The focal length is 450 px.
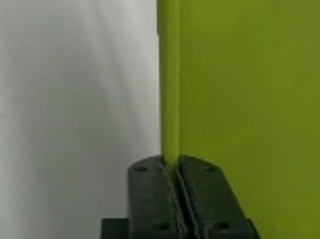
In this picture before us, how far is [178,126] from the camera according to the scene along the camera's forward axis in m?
0.096

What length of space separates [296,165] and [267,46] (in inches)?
1.11

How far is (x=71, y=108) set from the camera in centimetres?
18.0

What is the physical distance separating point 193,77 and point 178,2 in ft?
0.053

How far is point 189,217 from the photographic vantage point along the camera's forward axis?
82 mm

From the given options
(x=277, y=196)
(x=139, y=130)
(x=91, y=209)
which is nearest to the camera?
(x=277, y=196)

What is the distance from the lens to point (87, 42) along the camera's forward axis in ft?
0.643

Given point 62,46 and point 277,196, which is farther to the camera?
point 62,46

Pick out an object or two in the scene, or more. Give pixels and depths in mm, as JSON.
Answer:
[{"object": "case wall", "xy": [314, 105], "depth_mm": 105}]

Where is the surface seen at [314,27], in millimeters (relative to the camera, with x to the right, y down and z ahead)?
(35, -21, 108)

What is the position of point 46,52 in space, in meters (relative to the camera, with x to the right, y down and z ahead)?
(-0.046, -0.027, 0.182)

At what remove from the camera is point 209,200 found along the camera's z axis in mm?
82

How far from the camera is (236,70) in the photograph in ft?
0.344

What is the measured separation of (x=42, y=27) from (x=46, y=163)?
0.058 m

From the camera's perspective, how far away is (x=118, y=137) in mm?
189

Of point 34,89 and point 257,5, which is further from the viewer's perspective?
point 34,89

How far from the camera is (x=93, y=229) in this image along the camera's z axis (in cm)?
16.7

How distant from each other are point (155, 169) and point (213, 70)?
27 millimetres
